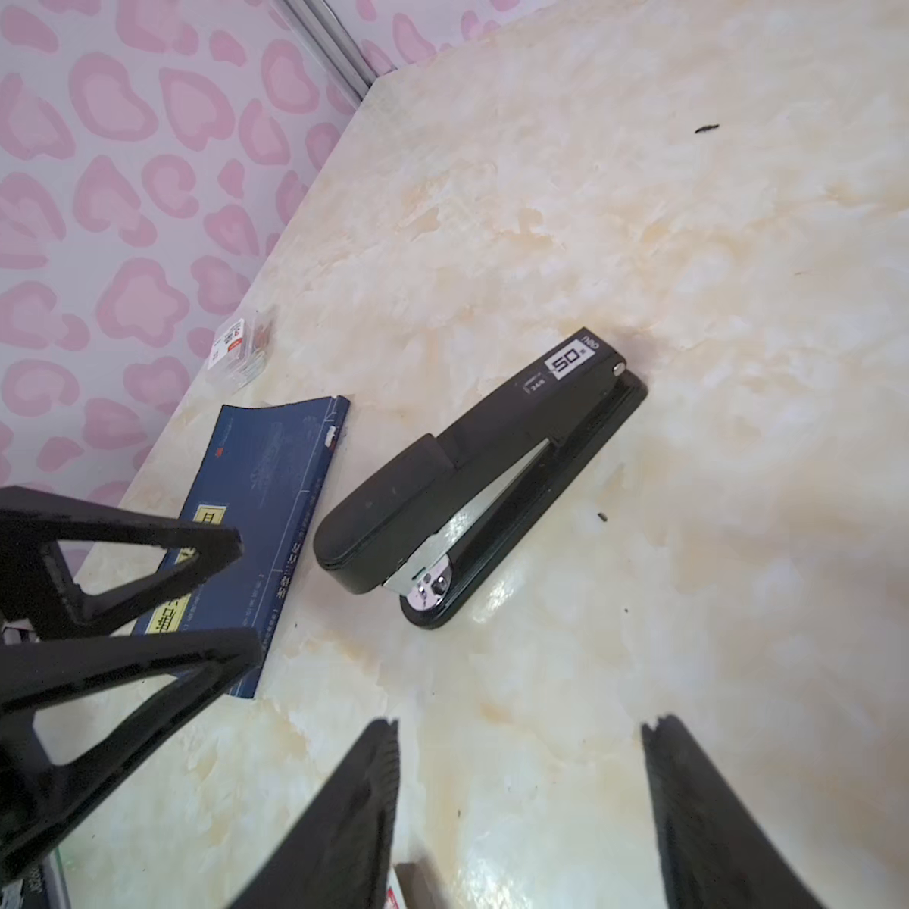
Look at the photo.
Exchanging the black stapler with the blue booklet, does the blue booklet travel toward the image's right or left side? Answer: right
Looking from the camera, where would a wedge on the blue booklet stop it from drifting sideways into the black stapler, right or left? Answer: right
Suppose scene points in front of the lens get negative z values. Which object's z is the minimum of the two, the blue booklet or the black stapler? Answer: the blue booklet
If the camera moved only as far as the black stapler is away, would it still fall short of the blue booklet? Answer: yes
